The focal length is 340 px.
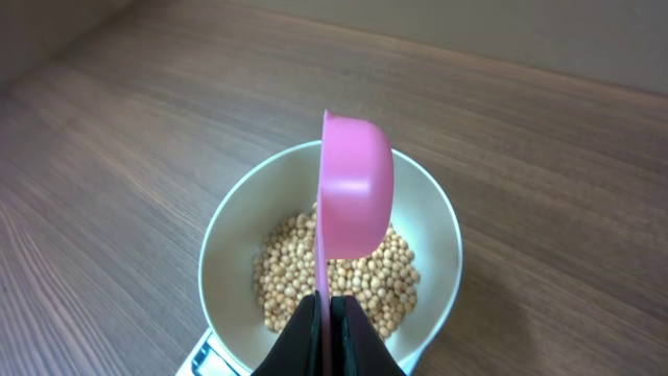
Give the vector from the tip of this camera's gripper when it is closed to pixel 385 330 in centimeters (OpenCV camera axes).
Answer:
(3.8, 6.3, 13.7)

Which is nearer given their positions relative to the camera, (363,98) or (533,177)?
(533,177)

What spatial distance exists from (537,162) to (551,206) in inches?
1.94

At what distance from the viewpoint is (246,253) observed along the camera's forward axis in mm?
266

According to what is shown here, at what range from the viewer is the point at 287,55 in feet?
1.681

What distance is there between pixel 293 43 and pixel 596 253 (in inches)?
18.41

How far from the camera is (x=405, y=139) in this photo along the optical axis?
377mm

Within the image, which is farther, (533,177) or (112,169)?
(112,169)

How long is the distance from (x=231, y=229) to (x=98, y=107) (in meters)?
0.452

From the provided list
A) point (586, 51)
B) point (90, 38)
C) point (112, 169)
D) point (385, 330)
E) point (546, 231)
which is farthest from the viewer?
point (90, 38)

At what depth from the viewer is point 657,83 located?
0.338 metres

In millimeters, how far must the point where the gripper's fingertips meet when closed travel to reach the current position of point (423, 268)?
168

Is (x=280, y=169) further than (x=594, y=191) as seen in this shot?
No

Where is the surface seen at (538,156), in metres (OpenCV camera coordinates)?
(0.205, -0.031, 0.332)

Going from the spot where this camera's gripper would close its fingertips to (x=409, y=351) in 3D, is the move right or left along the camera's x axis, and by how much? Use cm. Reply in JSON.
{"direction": "right", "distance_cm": 4.2}

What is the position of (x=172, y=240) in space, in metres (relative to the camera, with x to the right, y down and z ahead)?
(-0.171, 0.058, 0.366)

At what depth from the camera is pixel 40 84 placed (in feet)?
2.069

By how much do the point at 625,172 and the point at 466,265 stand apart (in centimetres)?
17.3

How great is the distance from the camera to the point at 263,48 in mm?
539

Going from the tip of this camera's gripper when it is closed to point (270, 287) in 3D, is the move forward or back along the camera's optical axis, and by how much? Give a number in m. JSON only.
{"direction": "forward", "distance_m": 0.164}

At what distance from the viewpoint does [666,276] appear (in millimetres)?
253

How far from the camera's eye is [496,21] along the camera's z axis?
1.254ft

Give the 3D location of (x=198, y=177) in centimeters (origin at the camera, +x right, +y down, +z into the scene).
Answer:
(-16.0, -1.3, 41.0)

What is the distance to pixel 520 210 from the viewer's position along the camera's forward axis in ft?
0.999

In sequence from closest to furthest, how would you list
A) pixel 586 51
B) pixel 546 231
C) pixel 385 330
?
pixel 385 330
pixel 546 231
pixel 586 51

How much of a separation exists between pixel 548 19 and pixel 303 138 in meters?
0.292

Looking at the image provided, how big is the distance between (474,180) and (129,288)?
364 mm
